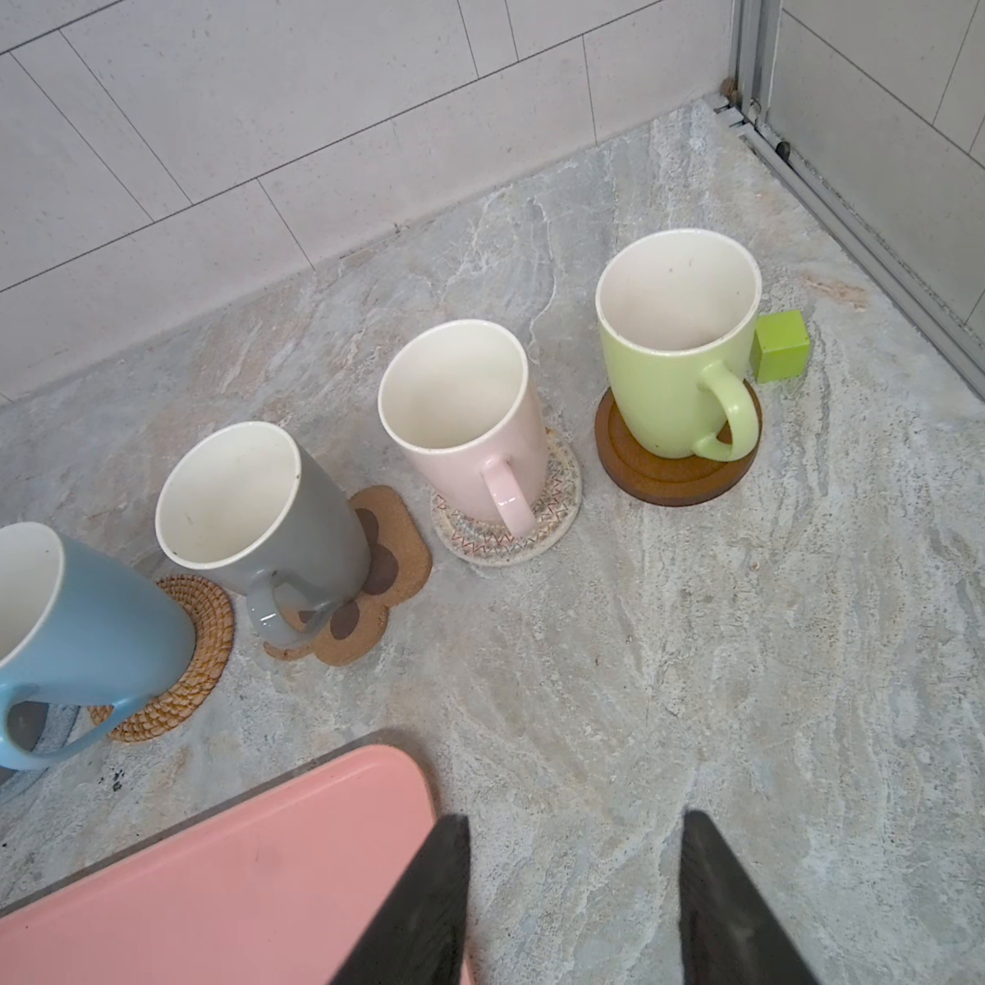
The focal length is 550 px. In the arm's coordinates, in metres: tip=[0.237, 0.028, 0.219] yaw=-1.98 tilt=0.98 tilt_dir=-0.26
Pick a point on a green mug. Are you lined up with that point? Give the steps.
Green mug: at (680, 289)
Going straight down, the gripper lands at: (657, 845)
Offset right in the picture ~ 0.037 m
Offset up in the picture ~ 0.262 m
Picture right, in the arm's axes = (cos(yaw), sin(yaw)) = (cos(-1.98), sin(-1.98)) = (-0.398, -0.917)
Picture up, in the arm's axes = (-sin(yaw), cos(yaw)) = (0.917, -0.398)
Move = offset right * picture right + offset up * picture up = 0.037 * (-0.398, -0.917) + 0.262 * (0.917, -0.398) = (0.226, -0.138) m
Target = tip + move = (0.237, 0.028) + (0.226, -0.138) = (0.463, -0.110) m
Distance to move = sqrt(0.226**2 + (-0.138)**2) = 0.265 m
Lined up (within 0.02 m)? 0.265 >= 0.02, so no
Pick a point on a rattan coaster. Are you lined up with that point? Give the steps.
Rattan coaster: at (198, 685)
Going straight down, the gripper lands at: (657, 845)
Offset right in the picture ~ -0.291 m
Offset up in the picture ~ 0.083 m
Picture right, in the arm's axes = (cos(yaw), sin(yaw)) = (cos(-1.98), sin(-1.98)) = (-0.398, -0.917)
Picture up, in the arm's axes = (-sin(yaw), cos(yaw)) = (0.917, -0.398)
Move = offset right * picture right + offset up * picture up = -0.291 * (-0.398, -0.917) + 0.083 * (0.917, -0.398) = (0.192, 0.234) m
Target = tip + move = (0.237, 0.028) + (0.192, 0.234) = (0.429, 0.262) m
Distance to move = sqrt(0.192**2 + 0.234**2) = 0.303 m
Lined up (within 0.02 m)? 0.303 >= 0.02, so no
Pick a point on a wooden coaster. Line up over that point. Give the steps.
Wooden coaster: at (657, 480)
Going straight down, the gripper lands at: (657, 845)
Offset right in the picture ~ 0.014 m
Offset up in the picture ~ 0.191 m
Picture right, in the arm's axes = (cos(yaw), sin(yaw)) = (cos(-1.98), sin(-1.98)) = (-0.398, -0.917)
Picture up, in the arm's axes = (-sin(yaw), cos(yaw)) = (0.917, -0.398)
Move = offset right * picture right + offset up * picture up = 0.014 * (-0.398, -0.917) + 0.191 * (0.917, -0.398) = (0.170, -0.089) m
Target = tip + move = (0.237, 0.028) + (0.170, -0.089) = (0.407, -0.061) m
Distance to move = sqrt(0.170**2 + (-0.089)**2) = 0.192 m
Lined up already (within 0.02 m)? 0.192 >= 0.02, so no
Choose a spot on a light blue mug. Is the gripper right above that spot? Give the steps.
Light blue mug: at (44, 624)
Going straight down, the gripper lands at: (657, 845)
Offset right in the picture ~ -0.286 m
Offset up in the picture ~ 0.086 m
Picture right, in the arm's axes = (cos(yaw), sin(yaw)) = (cos(-1.98), sin(-1.98)) = (-0.398, -0.917)
Picture up, in the arm's axes = (-sin(yaw), cos(yaw)) = (0.917, -0.398)
Move = offset right * picture right + offset up * picture up = -0.286 * (-0.398, -0.917) + 0.086 * (0.917, -0.398) = (0.193, 0.228) m
Target = tip + move = (0.237, 0.028) + (0.193, 0.228) = (0.430, 0.256) m
Distance to move = sqrt(0.193**2 + 0.228**2) = 0.299 m
Lined up (within 0.02 m)? 0.299 >= 0.02, so no
